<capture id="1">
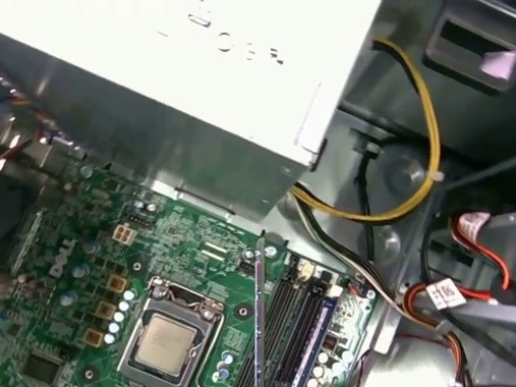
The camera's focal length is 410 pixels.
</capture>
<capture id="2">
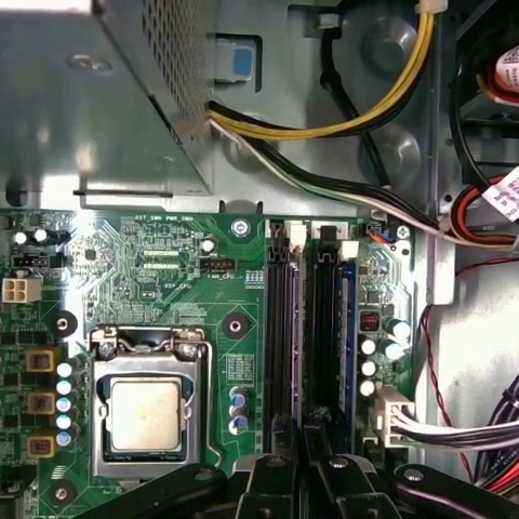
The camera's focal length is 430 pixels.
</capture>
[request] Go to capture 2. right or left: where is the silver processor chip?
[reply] left
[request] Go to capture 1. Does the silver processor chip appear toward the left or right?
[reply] left
